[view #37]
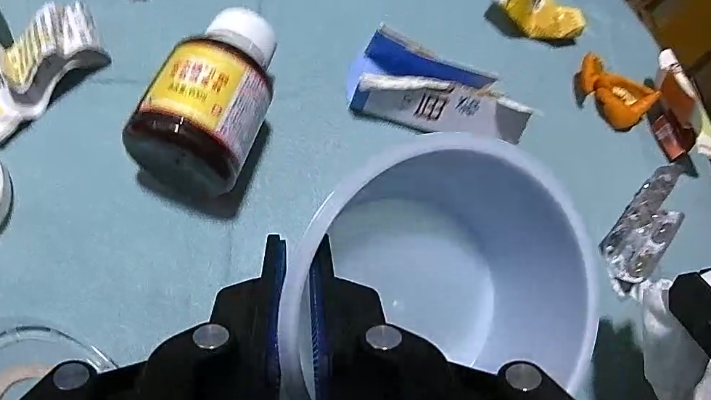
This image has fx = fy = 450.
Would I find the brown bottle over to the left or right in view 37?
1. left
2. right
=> 1
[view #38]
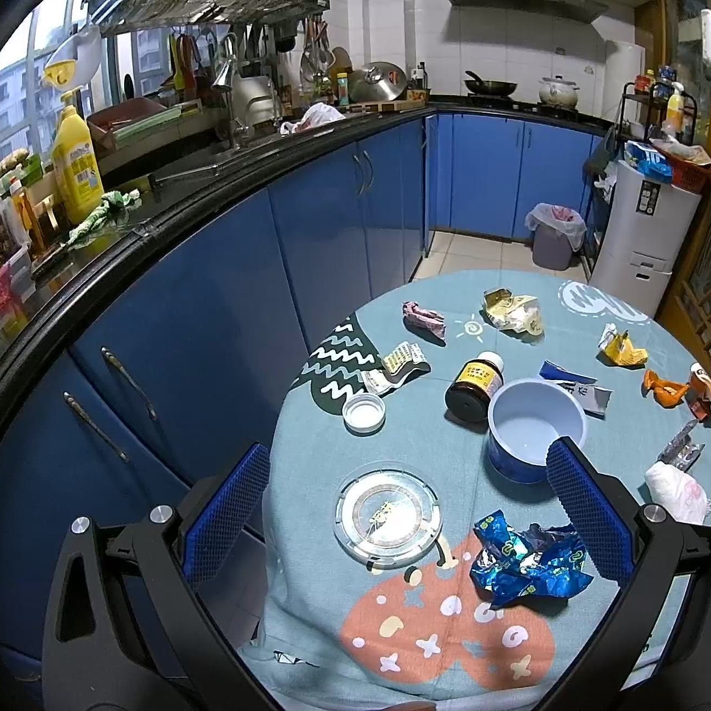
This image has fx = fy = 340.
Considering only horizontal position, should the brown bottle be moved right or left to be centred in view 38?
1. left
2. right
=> 1
